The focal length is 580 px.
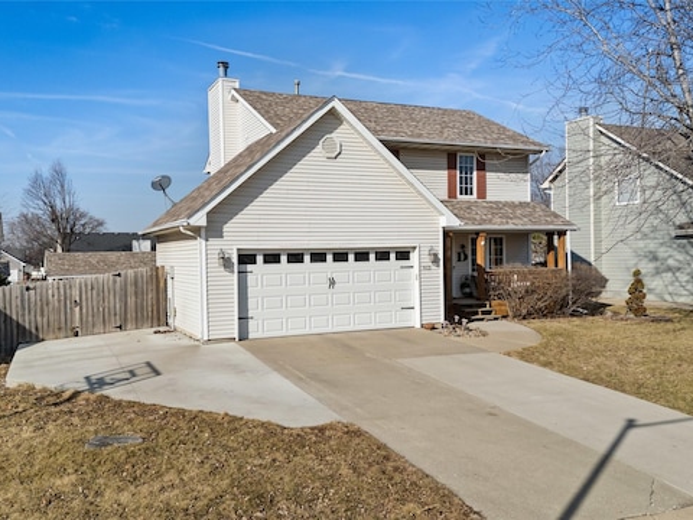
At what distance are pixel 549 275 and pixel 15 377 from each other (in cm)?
1414

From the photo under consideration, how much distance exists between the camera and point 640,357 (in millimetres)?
11809

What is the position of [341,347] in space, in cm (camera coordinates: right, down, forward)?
(-11, 191, 1273)

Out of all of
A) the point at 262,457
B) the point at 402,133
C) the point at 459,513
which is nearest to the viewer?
the point at 459,513

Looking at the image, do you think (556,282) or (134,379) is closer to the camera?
(134,379)

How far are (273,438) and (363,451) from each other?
109 cm

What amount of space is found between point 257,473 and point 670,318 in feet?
52.1

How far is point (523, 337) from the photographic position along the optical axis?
557 inches

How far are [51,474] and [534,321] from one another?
1404 centimetres

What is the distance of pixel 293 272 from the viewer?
562 inches

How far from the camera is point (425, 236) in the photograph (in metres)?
15.8

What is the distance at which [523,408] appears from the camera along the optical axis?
322 inches

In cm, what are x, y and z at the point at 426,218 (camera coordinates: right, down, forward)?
(217, -112, 1578)

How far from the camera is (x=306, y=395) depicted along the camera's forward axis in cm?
873

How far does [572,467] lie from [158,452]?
4322 millimetres

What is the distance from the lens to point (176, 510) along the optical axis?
4.87 m

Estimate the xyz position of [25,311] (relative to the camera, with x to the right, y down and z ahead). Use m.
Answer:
(-8.15, 1.30, 14.65)

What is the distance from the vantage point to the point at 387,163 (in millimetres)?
15252

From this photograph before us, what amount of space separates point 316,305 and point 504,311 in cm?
615

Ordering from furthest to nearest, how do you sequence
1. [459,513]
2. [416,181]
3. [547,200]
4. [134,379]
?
[547,200], [416,181], [134,379], [459,513]

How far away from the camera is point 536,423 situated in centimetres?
744

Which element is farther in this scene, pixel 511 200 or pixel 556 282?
pixel 511 200

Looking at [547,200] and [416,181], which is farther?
[547,200]
